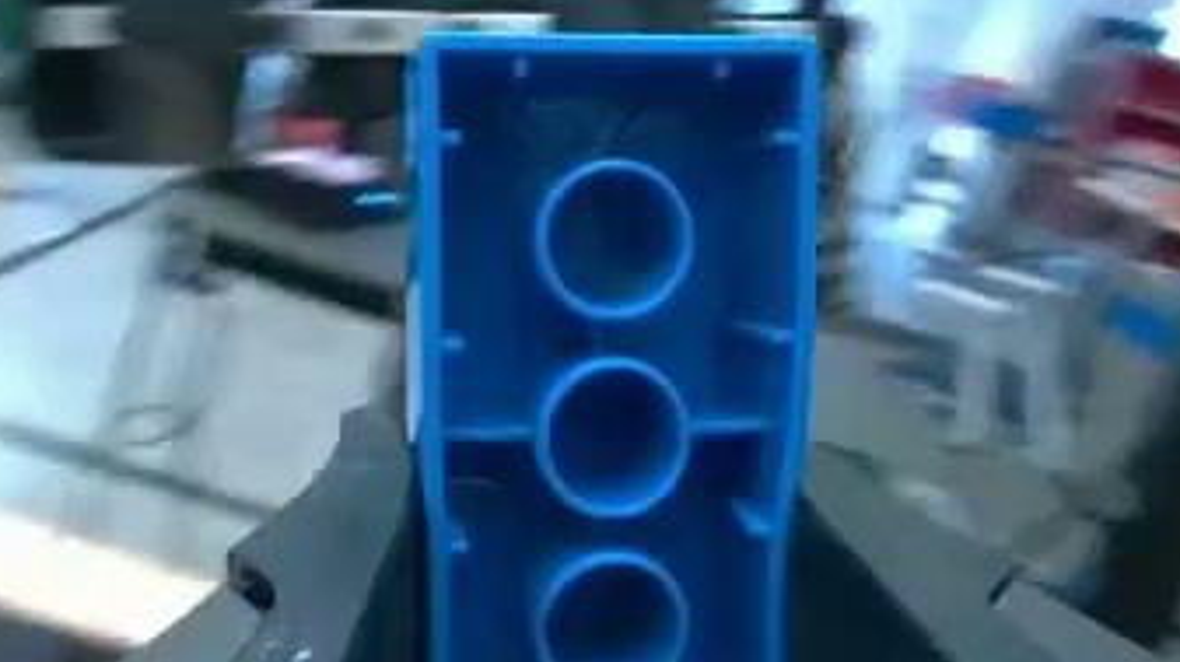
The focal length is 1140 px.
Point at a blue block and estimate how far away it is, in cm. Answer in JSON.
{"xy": [614, 152], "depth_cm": 9.1}
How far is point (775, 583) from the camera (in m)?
0.092
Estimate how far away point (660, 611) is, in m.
0.092
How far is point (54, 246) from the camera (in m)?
3.633
